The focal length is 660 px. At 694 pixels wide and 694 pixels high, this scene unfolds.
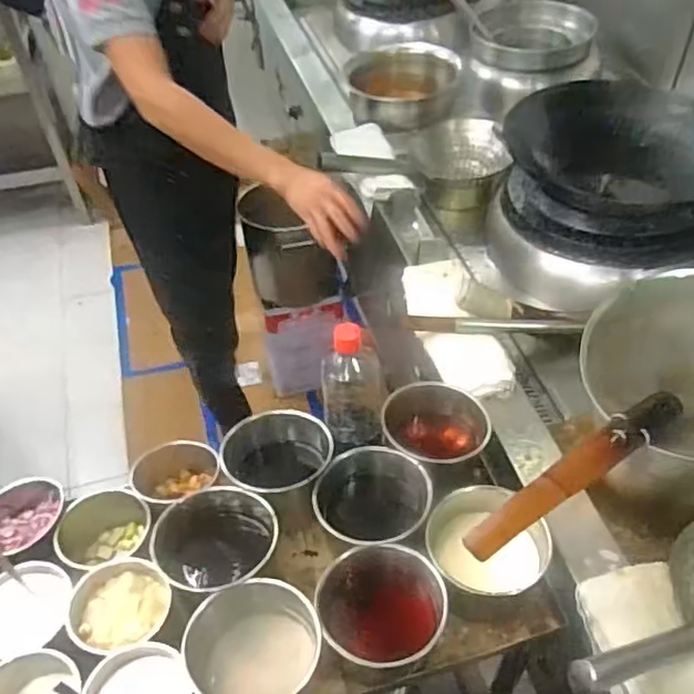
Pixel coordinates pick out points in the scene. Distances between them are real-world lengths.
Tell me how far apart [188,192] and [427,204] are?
0.489 metres

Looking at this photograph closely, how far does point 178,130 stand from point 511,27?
3.406 ft

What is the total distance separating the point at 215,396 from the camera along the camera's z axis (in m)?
1.640

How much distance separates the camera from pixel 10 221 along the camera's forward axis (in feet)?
8.191

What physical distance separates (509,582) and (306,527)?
0.960 ft

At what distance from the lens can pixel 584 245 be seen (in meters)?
1.186

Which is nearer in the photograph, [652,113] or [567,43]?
[652,113]

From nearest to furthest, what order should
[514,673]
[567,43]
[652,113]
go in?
[514,673], [652,113], [567,43]

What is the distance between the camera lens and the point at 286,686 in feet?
2.257

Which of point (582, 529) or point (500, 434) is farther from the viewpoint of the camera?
point (500, 434)

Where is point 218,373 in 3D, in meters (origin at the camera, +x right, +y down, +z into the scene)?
(-0.310, 0.084, 1.632)

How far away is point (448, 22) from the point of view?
1.961m

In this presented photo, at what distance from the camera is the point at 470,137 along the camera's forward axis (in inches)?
57.51

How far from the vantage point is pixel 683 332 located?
33.45 inches

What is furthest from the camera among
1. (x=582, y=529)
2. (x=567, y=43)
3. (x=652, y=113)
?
(x=567, y=43)

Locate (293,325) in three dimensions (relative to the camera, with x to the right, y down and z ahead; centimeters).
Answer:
(-14.1, -3.5, 184.4)

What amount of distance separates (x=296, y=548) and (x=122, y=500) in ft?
0.837

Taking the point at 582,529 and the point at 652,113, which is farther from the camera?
the point at 652,113

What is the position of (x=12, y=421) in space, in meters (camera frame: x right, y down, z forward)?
(-0.954, 0.235, 1.914)

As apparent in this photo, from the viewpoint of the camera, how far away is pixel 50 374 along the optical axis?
80.17 inches

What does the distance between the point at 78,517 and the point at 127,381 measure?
1.164 meters

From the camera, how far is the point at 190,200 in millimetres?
1430

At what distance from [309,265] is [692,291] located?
1.044 meters
